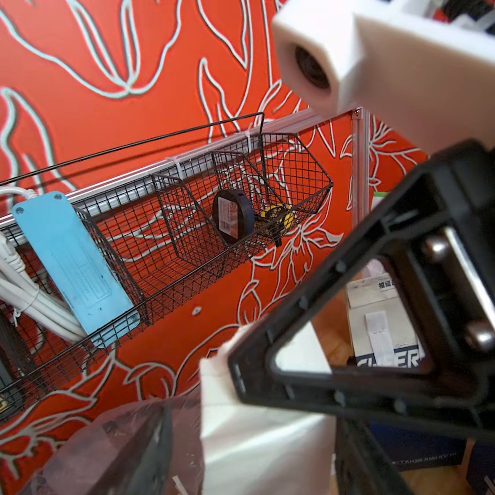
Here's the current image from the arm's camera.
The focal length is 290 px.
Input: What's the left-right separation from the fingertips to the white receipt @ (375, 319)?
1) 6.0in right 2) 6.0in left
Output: 1
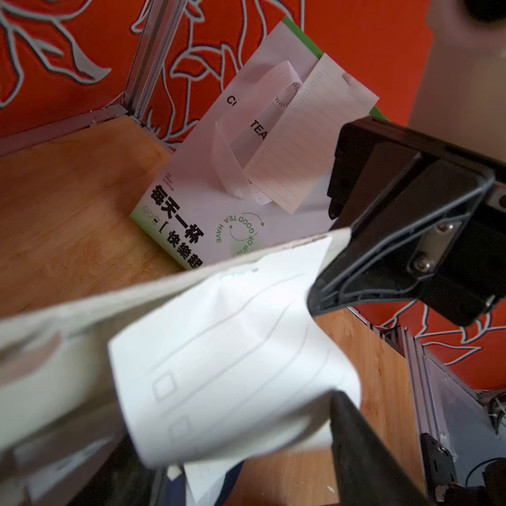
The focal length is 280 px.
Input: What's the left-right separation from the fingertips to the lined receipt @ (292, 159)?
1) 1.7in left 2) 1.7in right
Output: 2
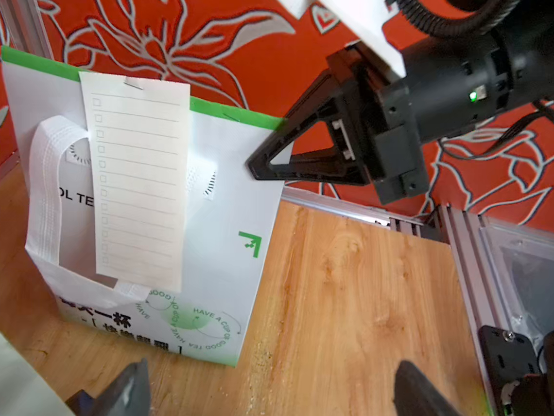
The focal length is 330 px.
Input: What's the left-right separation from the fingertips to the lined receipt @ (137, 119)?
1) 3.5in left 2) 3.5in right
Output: 1
